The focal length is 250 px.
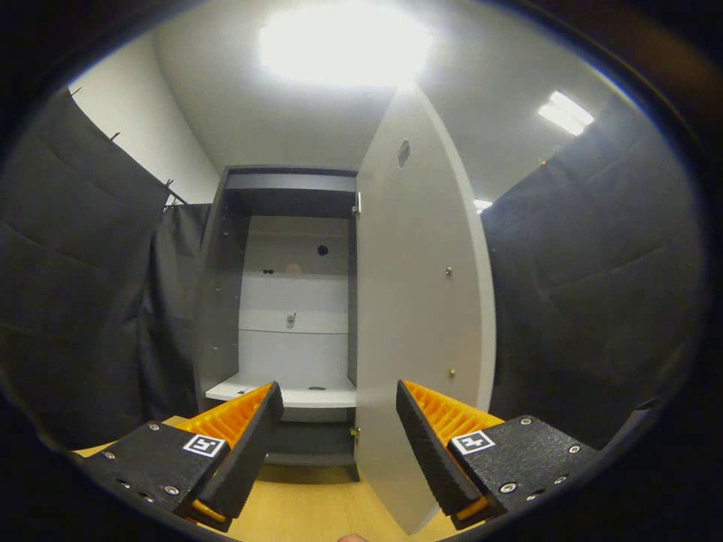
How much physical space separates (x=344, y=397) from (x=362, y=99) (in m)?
2.062

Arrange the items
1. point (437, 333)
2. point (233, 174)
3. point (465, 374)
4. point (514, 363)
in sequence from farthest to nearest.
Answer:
point (514, 363)
point (233, 174)
point (437, 333)
point (465, 374)

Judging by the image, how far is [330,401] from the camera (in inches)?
17.40

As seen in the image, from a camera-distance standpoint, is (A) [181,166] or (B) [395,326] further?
(A) [181,166]

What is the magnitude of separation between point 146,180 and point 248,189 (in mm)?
1052

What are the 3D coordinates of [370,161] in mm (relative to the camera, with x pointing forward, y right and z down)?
(482, 24, -270)

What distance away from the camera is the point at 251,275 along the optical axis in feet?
2.448

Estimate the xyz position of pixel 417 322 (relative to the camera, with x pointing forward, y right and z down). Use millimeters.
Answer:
(253, 60, 62)

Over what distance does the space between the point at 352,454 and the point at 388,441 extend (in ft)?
0.938

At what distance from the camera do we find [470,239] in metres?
0.178

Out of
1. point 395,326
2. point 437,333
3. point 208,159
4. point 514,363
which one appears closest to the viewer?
point 437,333

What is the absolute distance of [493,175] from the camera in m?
2.225

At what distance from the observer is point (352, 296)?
682mm

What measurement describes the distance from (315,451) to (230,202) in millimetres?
780

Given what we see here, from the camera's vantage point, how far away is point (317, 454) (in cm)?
42.6

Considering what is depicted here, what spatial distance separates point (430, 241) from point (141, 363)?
4.068ft

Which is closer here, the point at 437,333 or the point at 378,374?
the point at 437,333

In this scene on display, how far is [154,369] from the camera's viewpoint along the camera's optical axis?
70.9 cm

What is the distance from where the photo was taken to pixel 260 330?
69.1 cm

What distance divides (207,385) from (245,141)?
7.816 ft

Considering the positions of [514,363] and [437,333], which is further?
[514,363]

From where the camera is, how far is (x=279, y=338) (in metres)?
0.697

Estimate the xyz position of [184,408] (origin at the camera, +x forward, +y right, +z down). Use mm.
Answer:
(684, -741, 669)
